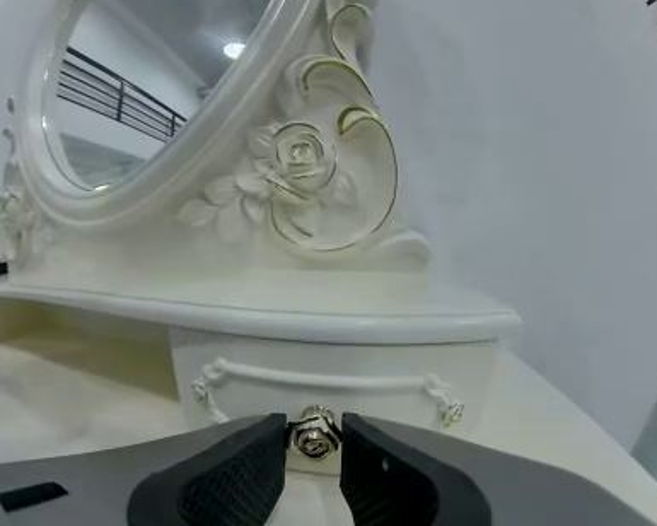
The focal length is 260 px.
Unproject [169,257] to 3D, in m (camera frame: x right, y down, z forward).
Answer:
(-0.165, -0.009, 0.242)

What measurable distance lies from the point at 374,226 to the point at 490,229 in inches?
4.27

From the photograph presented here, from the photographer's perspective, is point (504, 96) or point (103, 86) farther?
point (103, 86)

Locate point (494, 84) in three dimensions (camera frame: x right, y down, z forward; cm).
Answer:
(15.7, -17.0, 20.1)

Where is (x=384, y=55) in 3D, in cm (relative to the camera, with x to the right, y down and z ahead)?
(5.2, -18.6, 20.0)

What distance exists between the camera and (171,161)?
21.5 cm

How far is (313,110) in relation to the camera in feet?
0.676

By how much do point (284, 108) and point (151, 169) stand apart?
0.466ft

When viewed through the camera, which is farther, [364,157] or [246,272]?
[246,272]

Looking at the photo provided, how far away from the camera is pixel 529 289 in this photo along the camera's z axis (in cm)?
21.9

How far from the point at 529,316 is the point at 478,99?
210mm

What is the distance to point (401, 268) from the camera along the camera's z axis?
21.2 centimetres

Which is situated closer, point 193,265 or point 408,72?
point 408,72

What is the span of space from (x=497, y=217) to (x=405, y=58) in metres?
0.163

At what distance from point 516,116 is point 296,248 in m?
0.242

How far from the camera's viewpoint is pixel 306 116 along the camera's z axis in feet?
0.678

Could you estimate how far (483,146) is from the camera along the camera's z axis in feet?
0.680

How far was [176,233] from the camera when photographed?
0.777 feet

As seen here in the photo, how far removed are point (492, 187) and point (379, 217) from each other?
4.34 inches

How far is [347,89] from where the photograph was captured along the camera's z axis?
0.664 feet

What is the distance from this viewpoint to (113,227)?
233 millimetres
